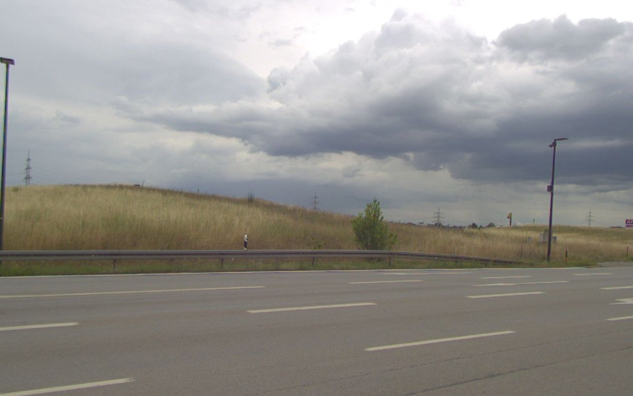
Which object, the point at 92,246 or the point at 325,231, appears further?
the point at 325,231

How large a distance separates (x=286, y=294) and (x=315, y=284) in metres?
2.42

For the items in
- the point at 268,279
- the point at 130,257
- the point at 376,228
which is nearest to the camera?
the point at 268,279

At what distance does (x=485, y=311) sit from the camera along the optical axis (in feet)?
31.2

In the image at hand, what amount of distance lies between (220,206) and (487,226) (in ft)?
100.0

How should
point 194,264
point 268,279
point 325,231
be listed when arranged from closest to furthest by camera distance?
point 268,279 → point 194,264 → point 325,231

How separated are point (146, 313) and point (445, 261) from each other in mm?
18377

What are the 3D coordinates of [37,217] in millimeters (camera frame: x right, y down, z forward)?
(-14326, 923, 24655)

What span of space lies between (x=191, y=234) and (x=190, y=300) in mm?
14267

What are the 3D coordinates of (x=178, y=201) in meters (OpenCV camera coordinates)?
(-9.30, 0.22, 33.18)

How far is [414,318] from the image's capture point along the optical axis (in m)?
8.60

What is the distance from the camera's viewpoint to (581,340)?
7301mm

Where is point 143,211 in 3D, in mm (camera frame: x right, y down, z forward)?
(-9026, 703, 25514)

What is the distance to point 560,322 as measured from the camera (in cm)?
867

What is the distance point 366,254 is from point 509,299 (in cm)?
1462

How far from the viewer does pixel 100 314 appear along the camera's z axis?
785 cm

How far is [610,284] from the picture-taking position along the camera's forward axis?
15.7 m

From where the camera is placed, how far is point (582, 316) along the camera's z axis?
31.1ft

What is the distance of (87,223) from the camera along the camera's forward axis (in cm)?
2295

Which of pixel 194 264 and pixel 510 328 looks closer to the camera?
pixel 510 328

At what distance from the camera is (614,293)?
1317 cm

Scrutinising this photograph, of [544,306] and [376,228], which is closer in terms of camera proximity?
[544,306]

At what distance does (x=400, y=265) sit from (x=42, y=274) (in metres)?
14.1
